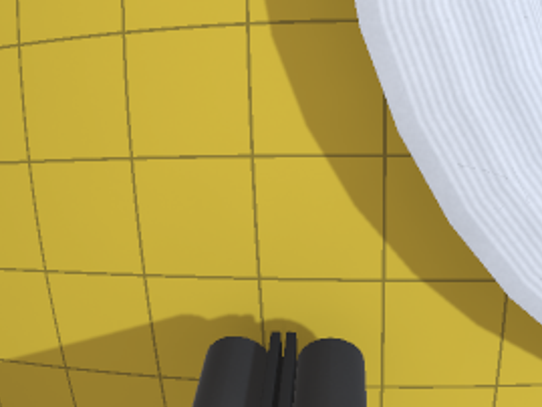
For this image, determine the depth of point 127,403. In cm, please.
Estimated at 13.0 centimeters.

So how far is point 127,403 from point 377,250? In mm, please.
I get 69 millimeters.

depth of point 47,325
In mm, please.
I'd say 129 millimeters.

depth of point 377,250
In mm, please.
Looks like 110 millimeters.

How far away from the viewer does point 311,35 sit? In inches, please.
Its depth is about 4.0 inches.

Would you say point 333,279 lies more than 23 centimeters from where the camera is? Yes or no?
No

